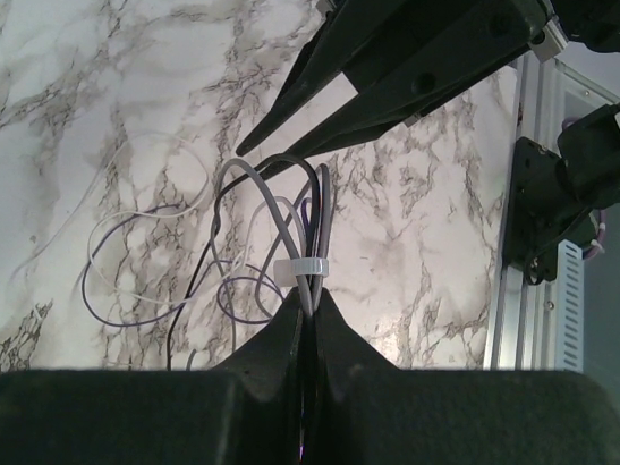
Query: Range to the spot at pixel (147, 355)? Reply in plain English.
Result: It's roughly 349 millimetres from the lens.
Query: Find how much deeper the spot at pixel (255, 227) is than the spot at pixel (268, 171) in this image. Reply in plain English.
Result: The gap is 208 millimetres.
Query: Camera distance of the spot at pixel (461, 315)? Reply in plain English.
Result: Looks like 457 millimetres.
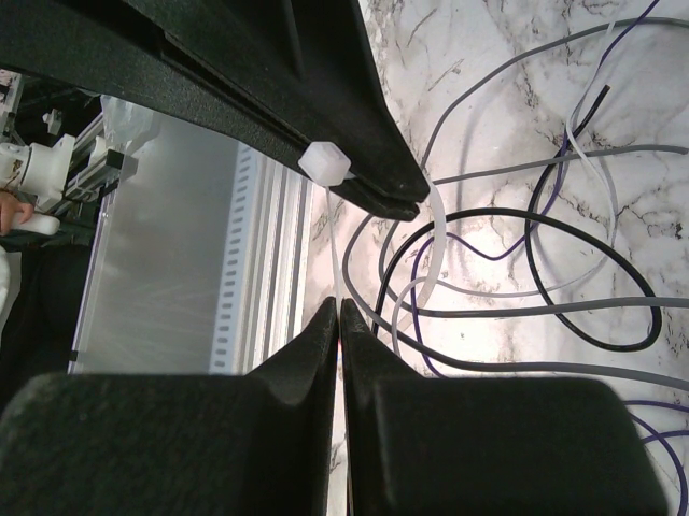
Query: Range to the spot at pixel (628, 72)? Reply in plain English.
Result: It's roughly 204 millimetres from the lens.
Query: Find how much deeper the spot at pixel (356, 268) is than the spot at pixel (602, 127) in this image. Reply in plain English.
Result: The gap is 89 millimetres.
Query: Camera distance of the spot at pixel (595, 30)? Reply in plain English.
Result: Looks like 218 millimetres.
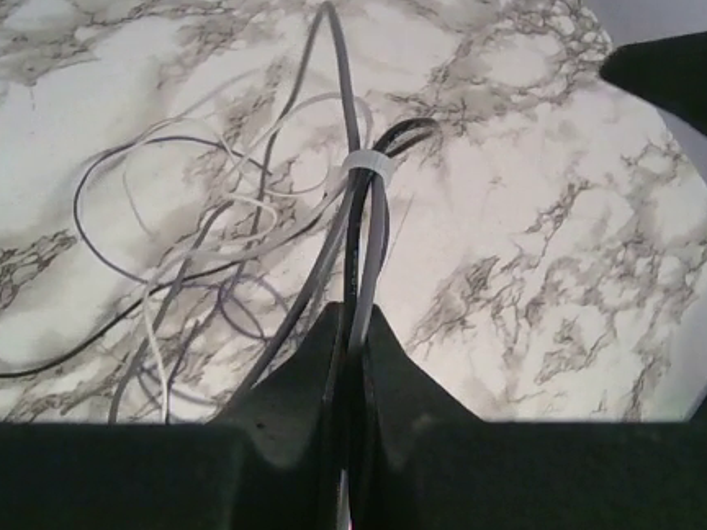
Query: Range to the spot at pixel (495, 48)? Reply in plain English.
Result: It's roughly 579 millimetres from the lens.
Query: Find how much deeper the spot at pixel (131, 334) is than the spot at pixel (702, 64) in this image. Reply in plain English.
Result: The gap is 203 millimetres.
Query: Camera distance of the spot at pixel (118, 247)? Reply in plain English.
Result: Looks like 385 millimetres.
